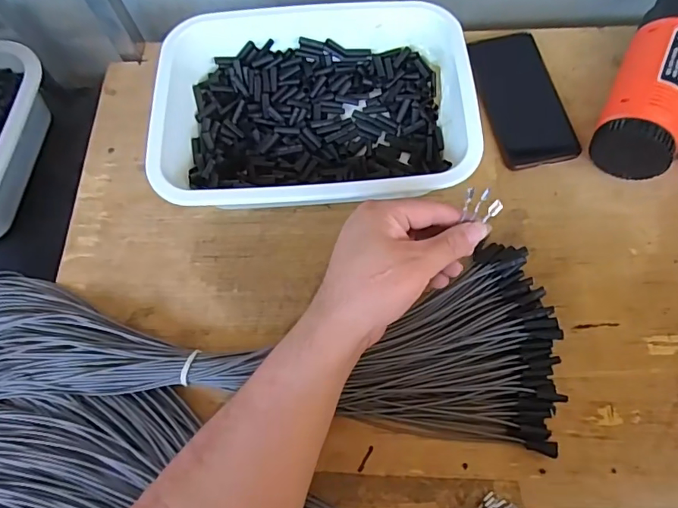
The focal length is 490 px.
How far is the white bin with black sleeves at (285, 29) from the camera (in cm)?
48.2
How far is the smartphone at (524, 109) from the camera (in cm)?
51.9
